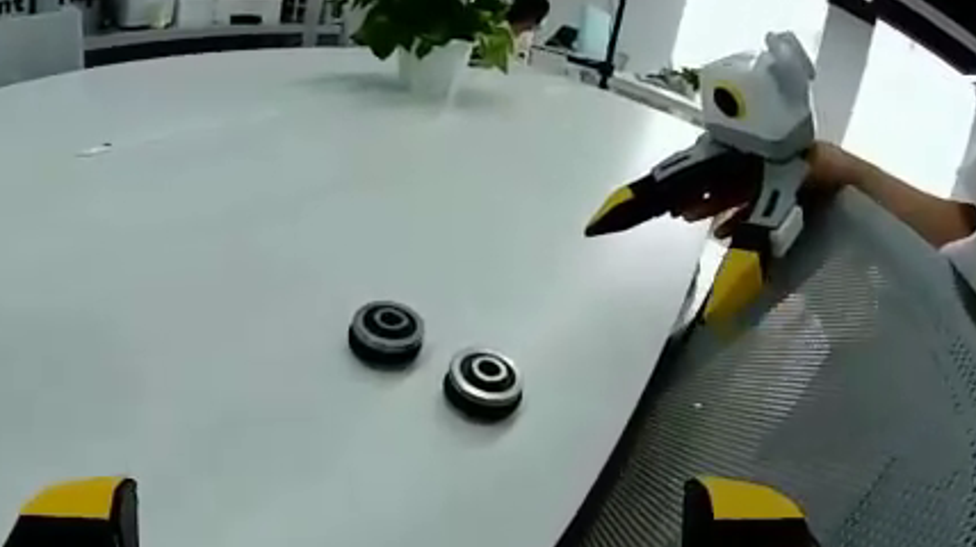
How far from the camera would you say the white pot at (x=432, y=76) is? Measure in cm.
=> 90 centimetres
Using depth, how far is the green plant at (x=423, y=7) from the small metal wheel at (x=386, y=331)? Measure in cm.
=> 75 centimetres
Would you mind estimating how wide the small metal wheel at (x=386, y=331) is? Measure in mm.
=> 42 millimetres
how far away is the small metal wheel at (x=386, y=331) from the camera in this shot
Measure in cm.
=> 27 centimetres
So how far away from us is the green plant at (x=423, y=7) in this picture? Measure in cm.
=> 81 centimetres
